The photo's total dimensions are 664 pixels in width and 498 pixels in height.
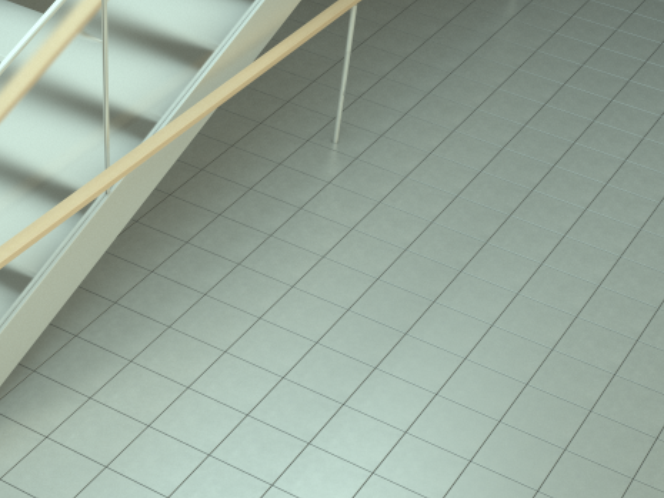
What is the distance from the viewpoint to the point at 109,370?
223 inches

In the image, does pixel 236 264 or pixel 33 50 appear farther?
pixel 236 264

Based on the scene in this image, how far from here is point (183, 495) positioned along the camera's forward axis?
5033 millimetres

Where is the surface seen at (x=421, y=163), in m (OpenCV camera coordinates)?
(0.51, -0.46, 7.48)

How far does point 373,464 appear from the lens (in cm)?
533

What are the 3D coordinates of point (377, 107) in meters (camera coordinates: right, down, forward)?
(0.26, -0.82, 7.96)

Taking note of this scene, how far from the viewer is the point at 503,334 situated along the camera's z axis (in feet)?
20.4

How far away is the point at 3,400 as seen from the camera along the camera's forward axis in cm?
540

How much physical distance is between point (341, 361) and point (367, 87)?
271 cm

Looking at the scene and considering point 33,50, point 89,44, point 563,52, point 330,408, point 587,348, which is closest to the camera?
point 33,50

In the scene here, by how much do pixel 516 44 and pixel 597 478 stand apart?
4.12 meters

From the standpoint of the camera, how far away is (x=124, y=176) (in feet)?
17.9

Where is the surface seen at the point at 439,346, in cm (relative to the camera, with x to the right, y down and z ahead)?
(52, 48, 608)

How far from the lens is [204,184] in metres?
7.05

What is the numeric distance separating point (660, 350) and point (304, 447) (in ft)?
6.47

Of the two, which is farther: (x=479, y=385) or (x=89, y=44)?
(x=479, y=385)

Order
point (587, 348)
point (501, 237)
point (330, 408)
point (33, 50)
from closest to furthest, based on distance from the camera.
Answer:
point (33, 50)
point (330, 408)
point (587, 348)
point (501, 237)

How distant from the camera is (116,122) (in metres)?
5.54

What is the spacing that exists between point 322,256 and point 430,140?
4.66 ft

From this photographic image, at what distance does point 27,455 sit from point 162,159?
1.61m

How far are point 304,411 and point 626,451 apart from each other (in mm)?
1464

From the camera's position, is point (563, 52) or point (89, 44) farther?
point (563, 52)

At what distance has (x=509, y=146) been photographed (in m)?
7.74
